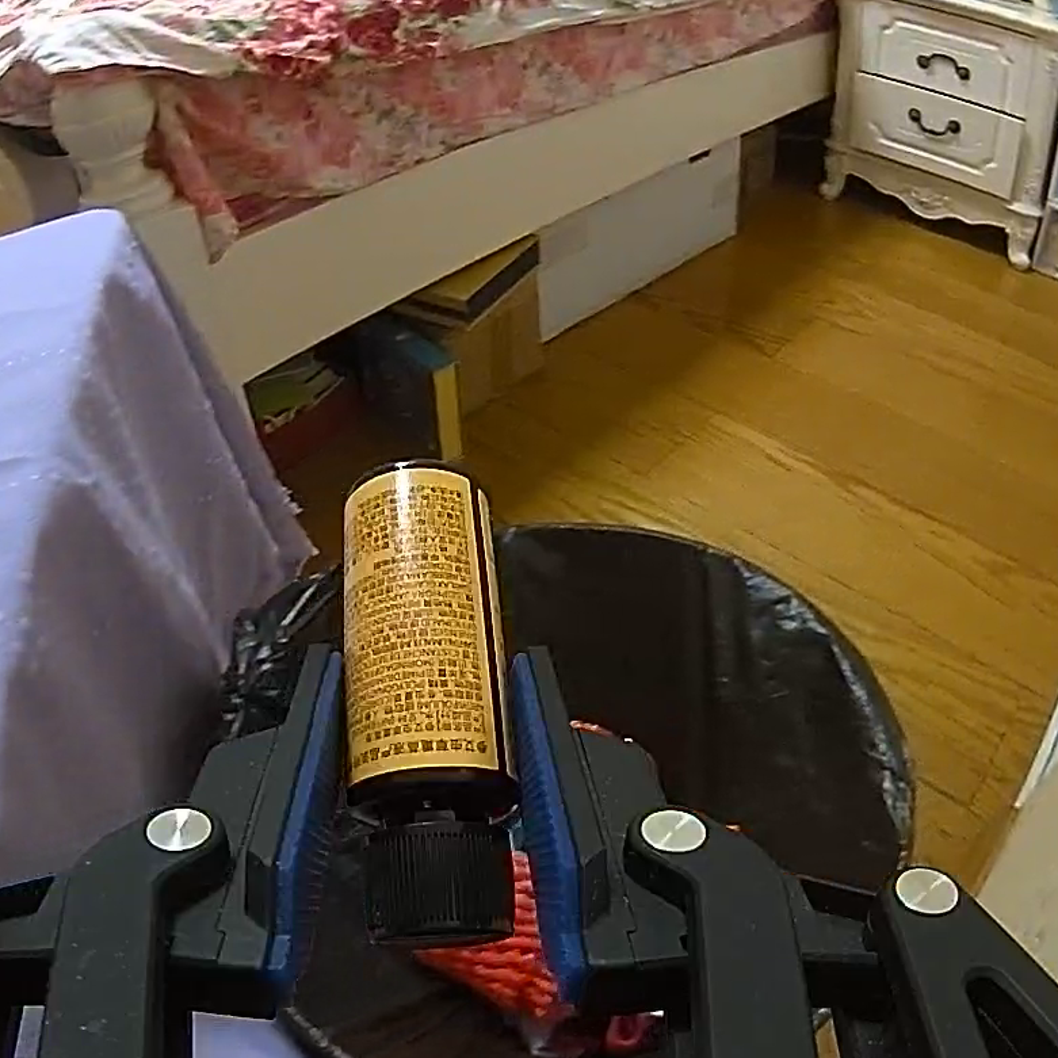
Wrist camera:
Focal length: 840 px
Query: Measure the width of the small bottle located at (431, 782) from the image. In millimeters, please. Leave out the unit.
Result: 21
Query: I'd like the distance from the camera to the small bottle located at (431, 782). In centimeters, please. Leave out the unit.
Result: 10.0
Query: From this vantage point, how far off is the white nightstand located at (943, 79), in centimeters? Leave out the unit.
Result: 138.0
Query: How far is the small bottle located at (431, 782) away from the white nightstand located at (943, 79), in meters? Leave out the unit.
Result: 1.882
